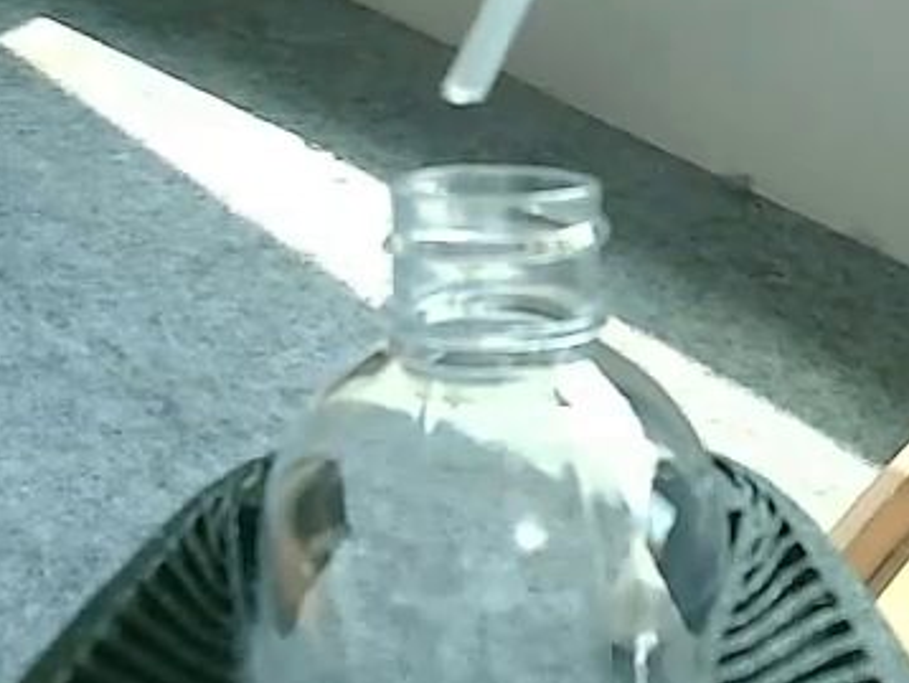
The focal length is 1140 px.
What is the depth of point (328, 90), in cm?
53.6
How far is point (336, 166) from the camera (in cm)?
47.4
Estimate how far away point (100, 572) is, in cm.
27.3
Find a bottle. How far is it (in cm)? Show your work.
Position in the image: (493, 531)
Opposite edges: (265, 514), (724, 514)
Span in pixels = 724 - 265 = 459 px
Actual span ≈ 4.3 cm
Depth = focal length · actual span / span in pixels = 1140 · 4.3 / 459 = 10.7 cm
